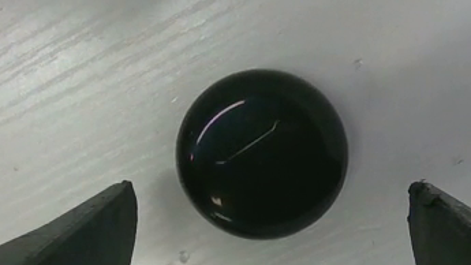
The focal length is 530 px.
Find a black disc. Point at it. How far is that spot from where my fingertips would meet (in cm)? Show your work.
Where the fingertips would meet: pixel (271, 193), depth ~ 14.9 cm
Black disc: pixel (261, 148), depth ~ 14.8 cm
Ahead = object depth - fingertip depth = 14.8 - 14.9 = -0.1 cm
Right of the fingertips ~ -0.3 cm
Down from the fingertips ~ -1.3 cm
Distance = sqrt(ahead**2 + right**2 + down**2) = sqrt((-0.1)**2 + (-0.3)**2 + (-1.3)**2) = 1.3 cm
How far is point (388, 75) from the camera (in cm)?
16.0
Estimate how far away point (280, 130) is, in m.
0.148
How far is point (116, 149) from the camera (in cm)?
16.4
